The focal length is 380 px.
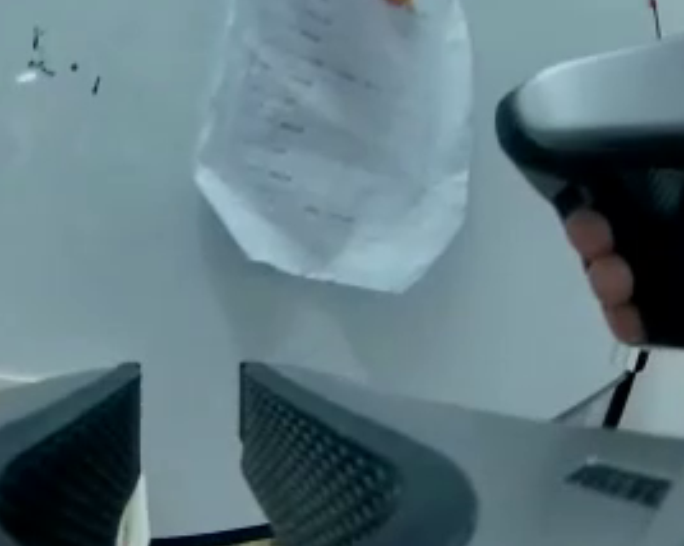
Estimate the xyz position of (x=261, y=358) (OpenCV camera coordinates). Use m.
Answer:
(-0.051, 0.059, 0.263)

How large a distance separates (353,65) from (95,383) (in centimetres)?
25.0

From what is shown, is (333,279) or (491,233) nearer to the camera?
(333,279)

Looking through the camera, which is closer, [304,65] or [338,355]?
[304,65]

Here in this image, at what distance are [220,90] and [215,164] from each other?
0.04m

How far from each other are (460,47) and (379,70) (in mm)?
84

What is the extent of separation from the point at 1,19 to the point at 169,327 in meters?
0.21

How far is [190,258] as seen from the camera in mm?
215

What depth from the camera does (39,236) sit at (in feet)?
0.53

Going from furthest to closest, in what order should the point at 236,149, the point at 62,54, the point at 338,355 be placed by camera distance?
the point at 338,355, the point at 236,149, the point at 62,54

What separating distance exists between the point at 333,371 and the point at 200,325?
11.4 centimetres

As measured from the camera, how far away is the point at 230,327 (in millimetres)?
243

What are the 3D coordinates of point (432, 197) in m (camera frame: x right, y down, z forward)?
(0.070, -0.054, 0.302)

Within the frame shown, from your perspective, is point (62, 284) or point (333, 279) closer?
point (62, 284)

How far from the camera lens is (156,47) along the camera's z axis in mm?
170

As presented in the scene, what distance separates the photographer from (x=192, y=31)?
0.588 feet

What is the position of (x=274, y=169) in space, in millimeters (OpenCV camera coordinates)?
(-40, -63, 232)

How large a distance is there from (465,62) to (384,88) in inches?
3.25

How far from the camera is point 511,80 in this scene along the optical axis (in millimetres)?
366

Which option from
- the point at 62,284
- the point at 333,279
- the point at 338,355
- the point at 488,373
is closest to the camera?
the point at 62,284

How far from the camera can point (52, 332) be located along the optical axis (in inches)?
7.00

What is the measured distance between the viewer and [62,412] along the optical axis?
0.07 meters

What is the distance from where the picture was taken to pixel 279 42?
212 mm
